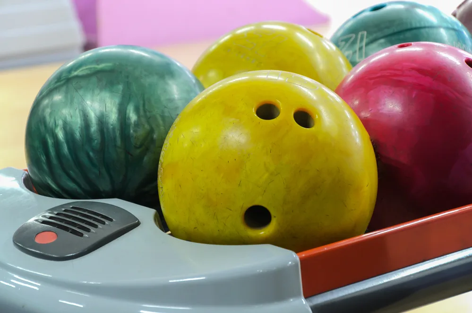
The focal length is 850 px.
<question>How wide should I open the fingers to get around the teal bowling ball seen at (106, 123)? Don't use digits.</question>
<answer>eight inches</answer>
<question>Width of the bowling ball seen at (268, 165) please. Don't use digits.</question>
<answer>eight inches</answer>
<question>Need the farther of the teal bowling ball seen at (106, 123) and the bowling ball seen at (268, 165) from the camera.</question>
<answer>the teal bowling ball</answer>
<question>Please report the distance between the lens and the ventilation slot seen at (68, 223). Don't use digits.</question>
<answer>thirty-four inches</answer>
